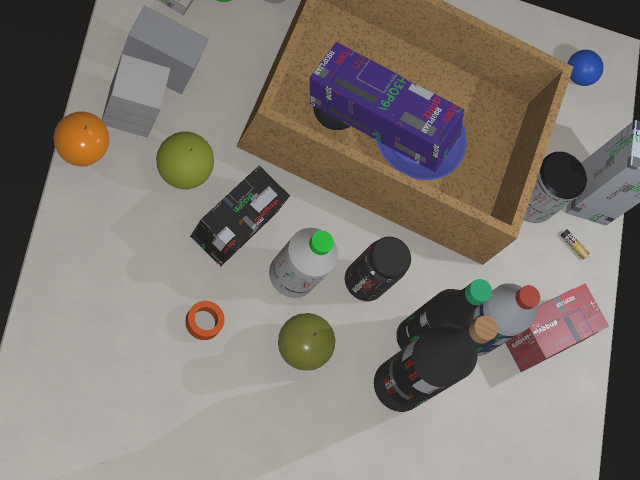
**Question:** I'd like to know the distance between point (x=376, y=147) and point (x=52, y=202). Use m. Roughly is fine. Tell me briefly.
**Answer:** Point (x=376, y=147) and point (x=52, y=202) sit about 0.5 meters from each other.

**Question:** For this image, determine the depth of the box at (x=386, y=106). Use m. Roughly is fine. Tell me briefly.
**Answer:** The camera is separated from the box at (x=386, y=106) by 1.8 meters.

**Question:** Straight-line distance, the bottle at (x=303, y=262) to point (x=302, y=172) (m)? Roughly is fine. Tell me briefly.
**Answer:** Measured in 3D, the distance from the bottle at (x=303, y=262) to point (x=302, y=172) is 0.2 meters.

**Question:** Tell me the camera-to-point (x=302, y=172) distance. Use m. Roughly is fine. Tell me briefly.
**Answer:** In camera coordinates, point (x=302, y=172) has a depth of 1.9 meters.

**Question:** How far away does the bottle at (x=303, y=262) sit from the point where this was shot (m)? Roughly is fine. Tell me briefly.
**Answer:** Along the camera's viewing axis, the bottle at (x=303, y=262) is 1.8 meters out.

